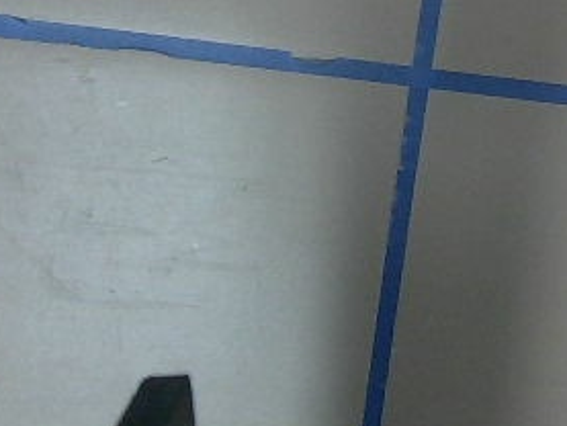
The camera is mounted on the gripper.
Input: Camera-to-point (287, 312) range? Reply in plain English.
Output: From where the picture was taken, point (287, 312) is about 49 cm away.
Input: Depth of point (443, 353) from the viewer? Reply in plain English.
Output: Looking through the camera, point (443, 353) is about 49 cm away.
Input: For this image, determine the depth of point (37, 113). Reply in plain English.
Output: In this image, the depth of point (37, 113) is roughly 47 cm.
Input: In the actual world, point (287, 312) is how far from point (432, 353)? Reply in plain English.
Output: distance from point (287, 312) to point (432, 353) is roughly 8 cm
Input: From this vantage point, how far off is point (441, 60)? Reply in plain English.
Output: The image puts point (441, 60) at a depth of 46 cm.
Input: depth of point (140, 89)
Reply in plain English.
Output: The distance between the lens and point (140, 89) is 47 cm.
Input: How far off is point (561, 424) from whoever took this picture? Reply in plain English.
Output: Looking through the camera, point (561, 424) is about 50 cm away.
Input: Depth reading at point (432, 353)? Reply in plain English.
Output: The z-distance from the camera to point (432, 353) is 49 cm.
